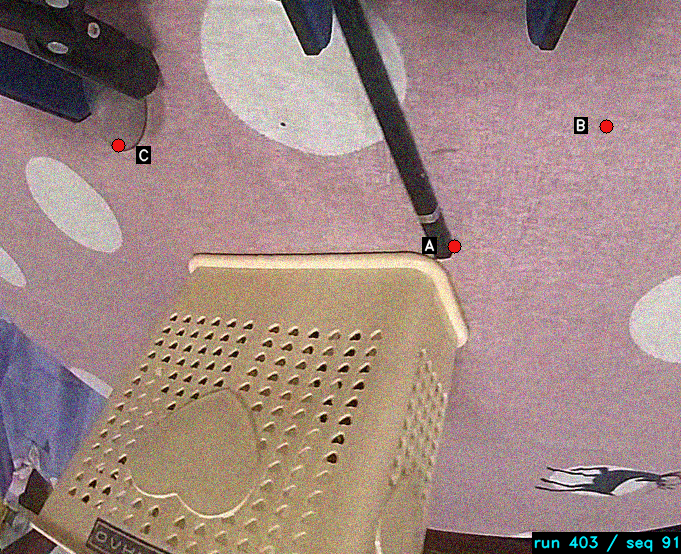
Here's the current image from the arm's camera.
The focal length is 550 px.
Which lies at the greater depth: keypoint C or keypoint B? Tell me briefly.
Keypoint C, it's more distant.

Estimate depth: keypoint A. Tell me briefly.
Depth: 0.20m.

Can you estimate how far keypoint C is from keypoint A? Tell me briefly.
About 0.14m apart.

